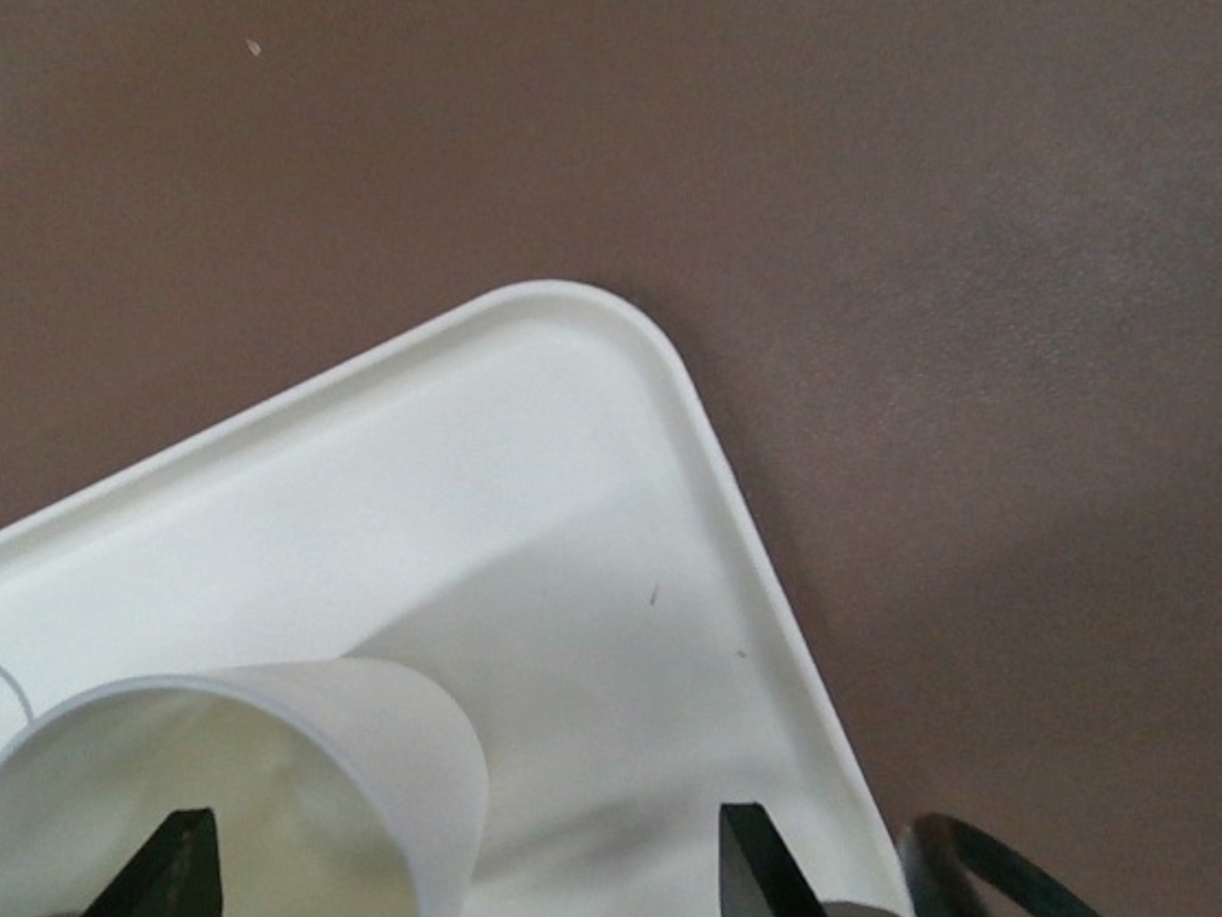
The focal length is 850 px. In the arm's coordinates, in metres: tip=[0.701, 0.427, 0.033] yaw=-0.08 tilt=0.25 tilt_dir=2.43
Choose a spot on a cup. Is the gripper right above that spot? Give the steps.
Cup: pixel (247, 748)
Going straight down, the gripper lands at: (467, 819)
Offset right in the image ~ -0.060 m
Offset up in the image ~ 0.005 m
Image right, in the arm's axes = (cos(yaw), sin(yaw)) = (cos(-0.08), sin(-0.08)) = (0.997, -0.080)
Image up, in the arm's axes = (-sin(yaw), cos(yaw)) = (0.080, 0.997)
Move = offset right * image right + offset up * image up = -0.060 * (0.997, -0.080) + 0.005 * (0.080, 0.997) = (-0.059, 0.010) m
Target = tip + move = (0.701, 0.427) + (-0.059, 0.010) = (0.642, 0.437) m
Distance to move = sqrt((-0.059)**2 + 0.010**2) = 0.060 m
Lined up (within 0.02 m)? 0.060 >= 0.02, so no
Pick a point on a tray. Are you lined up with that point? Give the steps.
Tray: pixel (497, 506)
Going straight down, the gripper lands at: (467, 819)
Offset right in the image ~ -0.001 m
Offset up in the image ~ 0.061 m
Image right, in the arm's axes = (cos(yaw), sin(yaw)) = (cos(-0.08), sin(-0.08)) = (0.997, -0.080)
Image up, in the arm's axes = (-sin(yaw), cos(yaw)) = (0.080, 0.997)
Move = offset right * image right + offset up * image up = -0.001 * (0.997, -0.080) + 0.061 * (0.080, 0.997) = (0.004, 0.061) m
Target = tip + move = (0.701, 0.427) + (0.004, 0.061) = (0.705, 0.488) m
Distance to move = sqrt(0.004**2 + 0.061**2) = 0.061 m
Lined up (within 0.02 m)? 0.061 >= 0.02, so no
